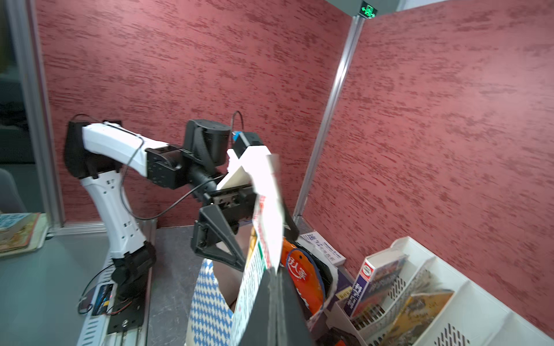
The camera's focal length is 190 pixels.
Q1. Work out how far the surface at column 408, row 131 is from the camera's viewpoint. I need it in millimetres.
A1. The depth of the surface at column 408, row 131 is 650 millimetres.

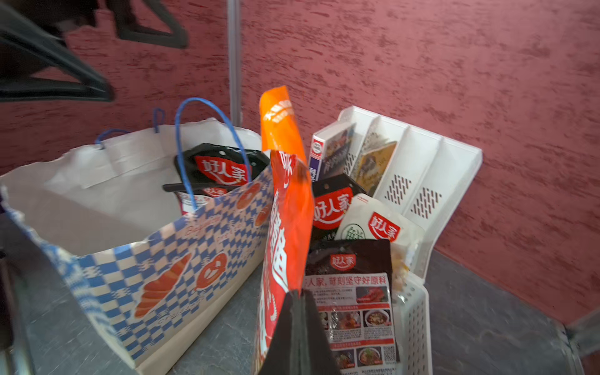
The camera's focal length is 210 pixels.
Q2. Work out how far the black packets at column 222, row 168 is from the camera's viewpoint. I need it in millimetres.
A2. The depth of the black packets at column 222, row 168 is 380 millimetres.

